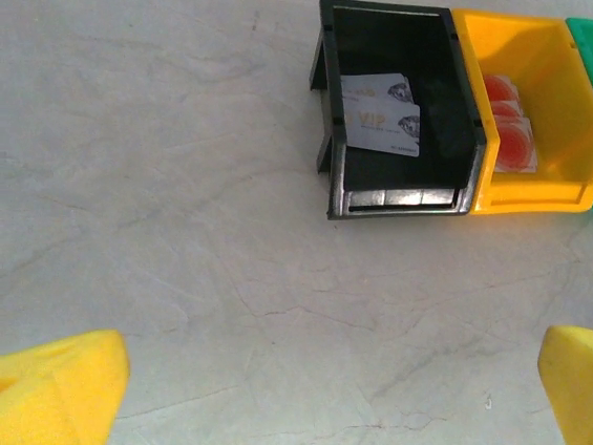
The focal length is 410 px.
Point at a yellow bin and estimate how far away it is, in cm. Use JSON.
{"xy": [532, 50], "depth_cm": 41.4}
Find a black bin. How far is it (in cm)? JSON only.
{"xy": [367, 38], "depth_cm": 37.6}
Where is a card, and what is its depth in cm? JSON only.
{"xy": [383, 125], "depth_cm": 39.1}
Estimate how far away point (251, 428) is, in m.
0.281
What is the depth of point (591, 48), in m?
0.417
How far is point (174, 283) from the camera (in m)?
0.310
